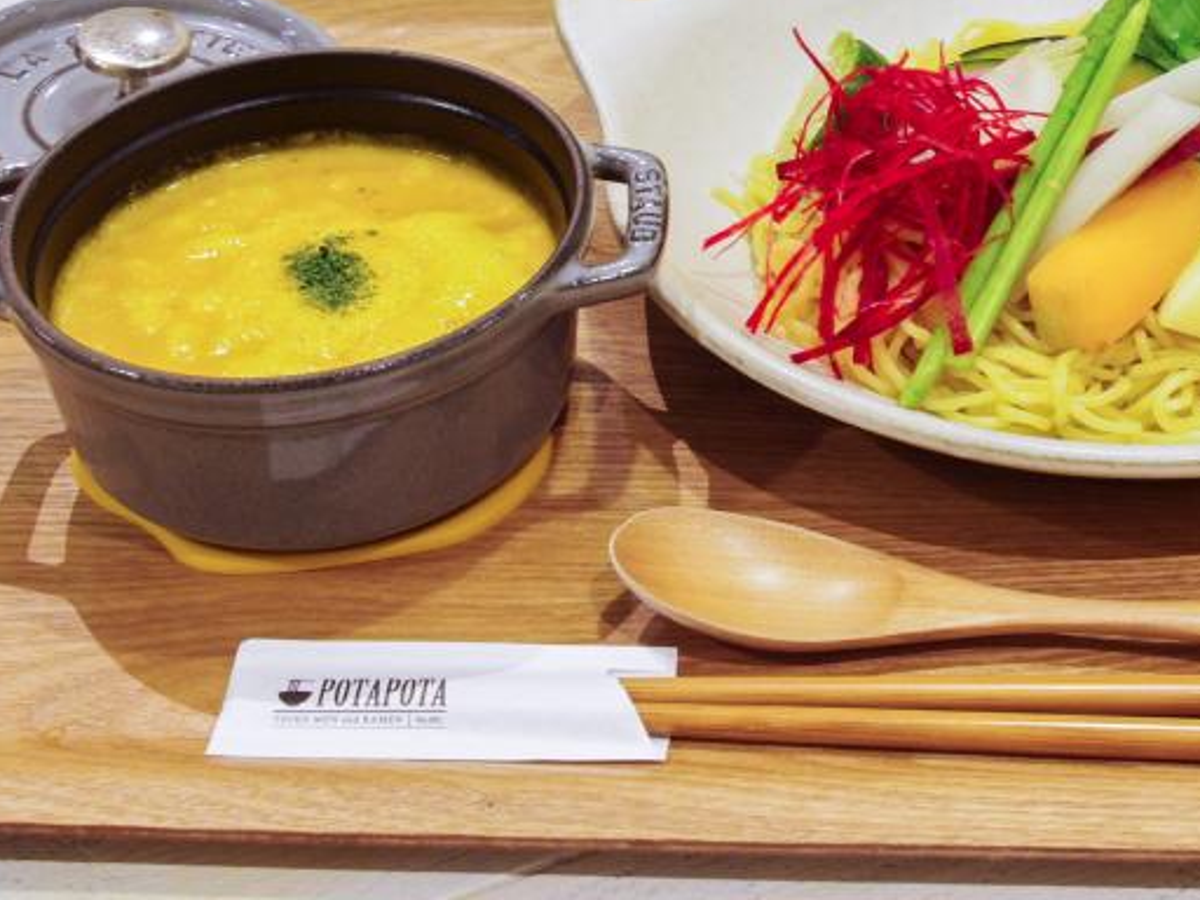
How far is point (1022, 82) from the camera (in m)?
0.513
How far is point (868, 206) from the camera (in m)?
0.490
